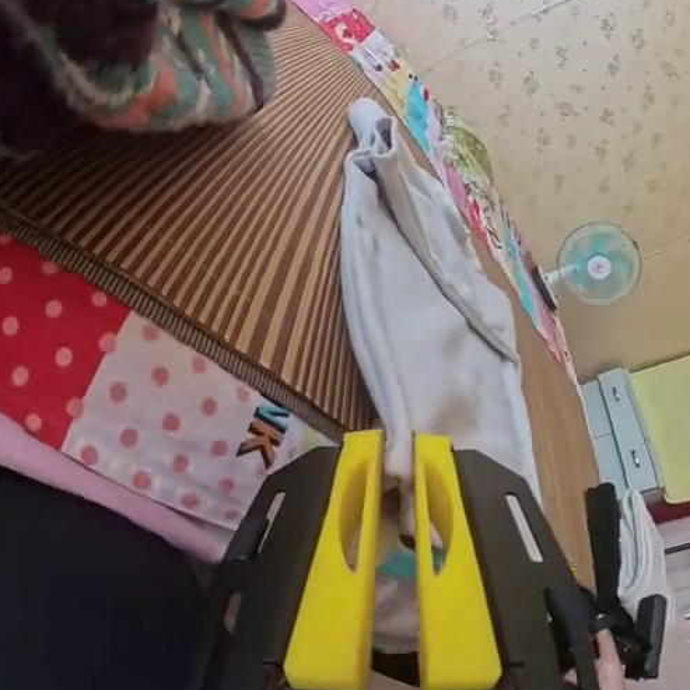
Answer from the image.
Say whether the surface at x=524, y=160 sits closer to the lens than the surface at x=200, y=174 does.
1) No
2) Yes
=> 1
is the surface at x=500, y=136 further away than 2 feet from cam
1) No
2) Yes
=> 2
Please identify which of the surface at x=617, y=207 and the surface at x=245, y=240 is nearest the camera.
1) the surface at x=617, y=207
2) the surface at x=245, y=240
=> 2
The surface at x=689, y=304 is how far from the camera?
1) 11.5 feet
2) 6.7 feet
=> 2
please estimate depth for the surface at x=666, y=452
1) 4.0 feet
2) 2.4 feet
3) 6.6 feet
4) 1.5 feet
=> 3
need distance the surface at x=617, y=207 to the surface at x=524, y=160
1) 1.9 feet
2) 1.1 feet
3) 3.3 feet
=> 1
